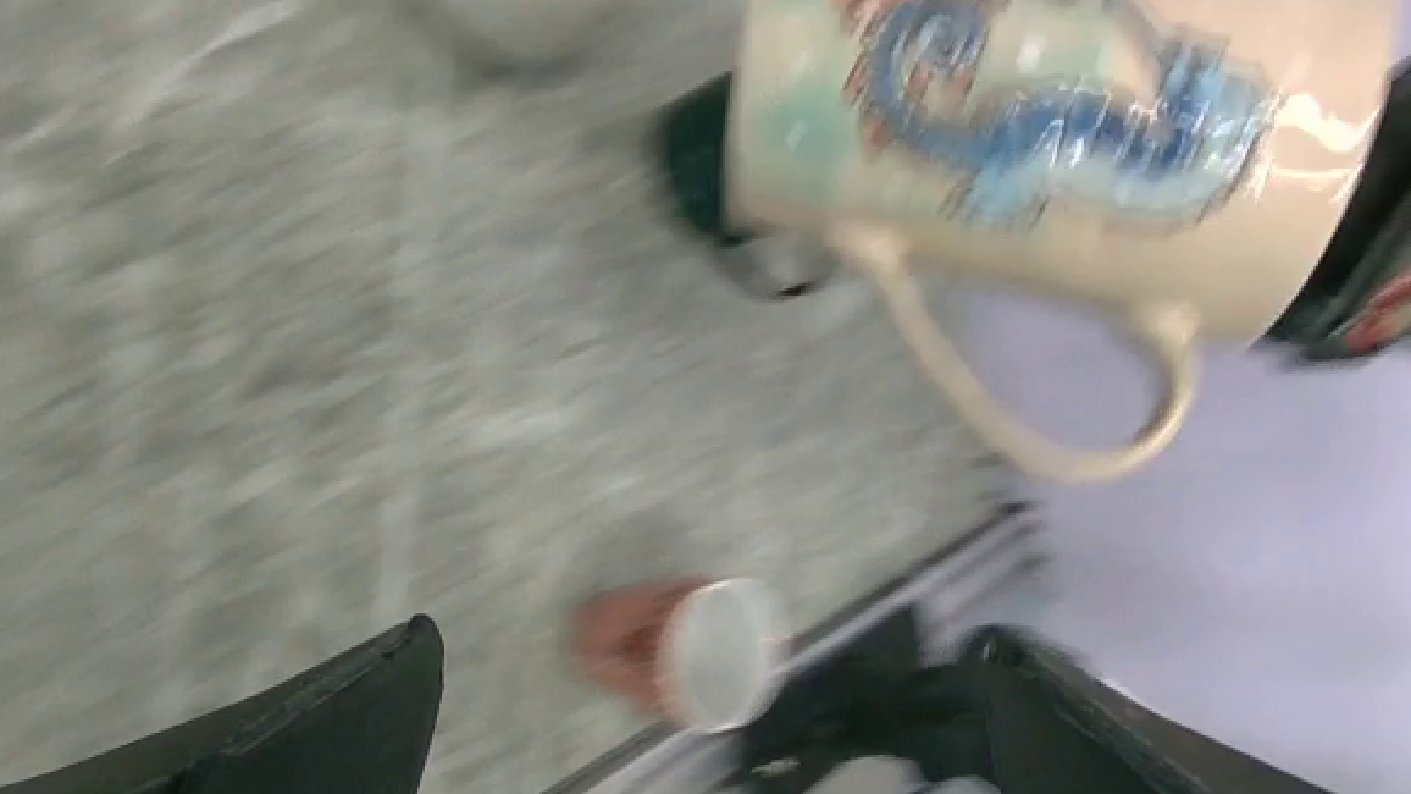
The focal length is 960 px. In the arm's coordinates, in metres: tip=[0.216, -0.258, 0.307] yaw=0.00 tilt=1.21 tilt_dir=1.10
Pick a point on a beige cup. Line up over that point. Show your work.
Beige cup: at (1129, 133)
Spot straight below the gripper: (106, 631)
Gap right in the picture ~ 0.094 m
Gap up in the picture ~ 0.114 m
Picture right, in the arm's axes = (cos(yaw), sin(yaw)) = (cos(0.00), sin(0.00)) = (1.000, 0.000)
Picture up, in the arm's axes = (-sin(yaw), cos(yaw)) = (0.000, 1.000)
Move = gap right * picture right + gap up * picture up = 0.094 * (1.000, 0.000) + 0.114 * (0.000, 1.000) = (0.094, 0.114) m
Target = tip + move = (0.216, -0.258) + (0.094, 0.114) = (0.310, -0.144) m
Distance to move = sqrt(0.094**2 + 0.114**2) = 0.148 m
Lined up to begin with (within 0.02 m)? 0.148 >= 0.02, so no
